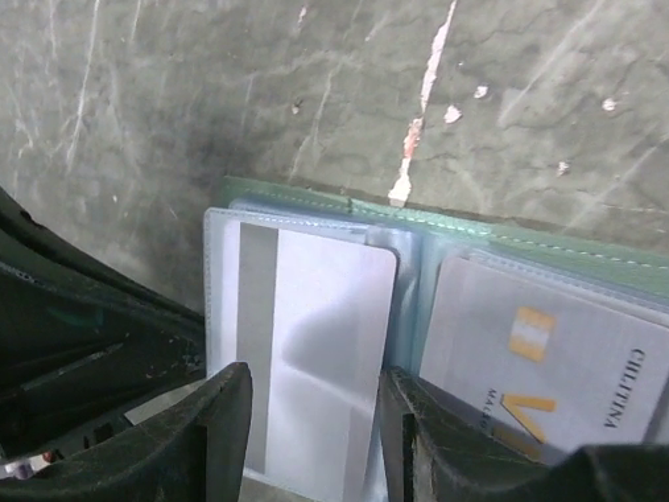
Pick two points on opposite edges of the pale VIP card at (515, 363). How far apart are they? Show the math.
Real size ≈ 5.2 cm
Edges: (428, 333), (655, 411)
Size in the image = sqrt((655 - 428)^2 + (411 - 333)^2) = 240 px
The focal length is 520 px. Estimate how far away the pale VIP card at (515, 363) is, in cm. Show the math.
Distance = focal length * real size / size in the image = 520 * 5.2 / 240 = 11.3 cm
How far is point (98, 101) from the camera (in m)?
0.234
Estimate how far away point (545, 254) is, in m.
0.120
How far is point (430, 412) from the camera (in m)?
0.103
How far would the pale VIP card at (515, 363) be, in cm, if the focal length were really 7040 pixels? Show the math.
Distance = focal length * real size / size in the image = 7040 * 5.2 / 240 = 152.5 cm
